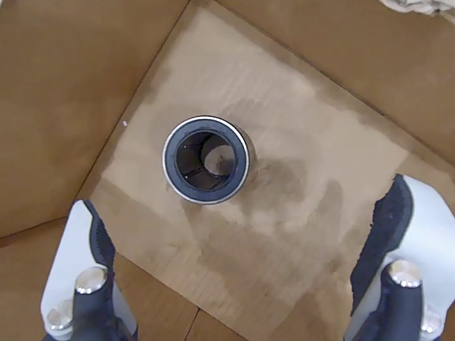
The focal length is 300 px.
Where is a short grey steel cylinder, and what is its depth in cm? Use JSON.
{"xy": [208, 157], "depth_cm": 24.2}
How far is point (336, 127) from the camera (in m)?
0.230
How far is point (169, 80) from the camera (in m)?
0.236
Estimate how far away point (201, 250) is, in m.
0.254
